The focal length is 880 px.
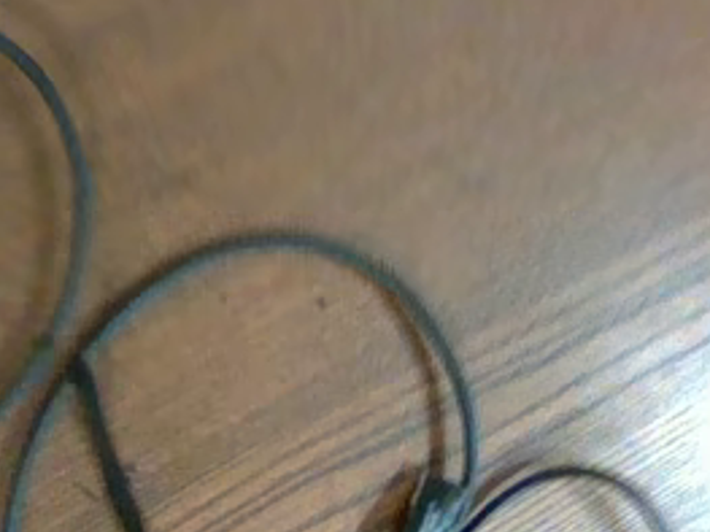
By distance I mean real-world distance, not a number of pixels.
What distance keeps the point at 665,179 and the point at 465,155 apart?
6.6 centimetres

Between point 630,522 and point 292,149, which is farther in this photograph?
point 630,522

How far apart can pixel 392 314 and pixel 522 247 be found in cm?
4.5

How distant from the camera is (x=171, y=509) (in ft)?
0.757

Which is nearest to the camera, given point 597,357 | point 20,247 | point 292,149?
point 20,247

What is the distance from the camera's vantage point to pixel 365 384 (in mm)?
251

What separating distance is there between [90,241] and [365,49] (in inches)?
3.74

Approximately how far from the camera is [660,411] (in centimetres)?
28.1

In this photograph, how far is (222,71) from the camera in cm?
24.4

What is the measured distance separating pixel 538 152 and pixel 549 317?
0.160ft

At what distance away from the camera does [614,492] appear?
0.275 m

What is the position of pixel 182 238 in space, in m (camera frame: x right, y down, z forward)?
(-0.047, -0.007, 0.237)

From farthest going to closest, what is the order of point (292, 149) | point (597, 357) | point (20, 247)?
point (597, 357)
point (292, 149)
point (20, 247)

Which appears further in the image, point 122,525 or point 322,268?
point 322,268

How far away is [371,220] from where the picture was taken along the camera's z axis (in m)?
0.255

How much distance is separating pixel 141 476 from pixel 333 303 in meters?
0.072

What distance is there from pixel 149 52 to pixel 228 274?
0.208 ft

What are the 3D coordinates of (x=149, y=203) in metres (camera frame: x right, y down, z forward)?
(-0.056, -0.017, 0.235)

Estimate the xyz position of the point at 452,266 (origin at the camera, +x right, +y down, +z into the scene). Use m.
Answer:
(0.027, 0.001, 0.262)

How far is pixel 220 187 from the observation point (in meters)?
0.241

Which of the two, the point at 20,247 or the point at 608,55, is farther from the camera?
the point at 608,55

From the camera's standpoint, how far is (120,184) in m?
0.233

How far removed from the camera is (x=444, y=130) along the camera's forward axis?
26.4cm
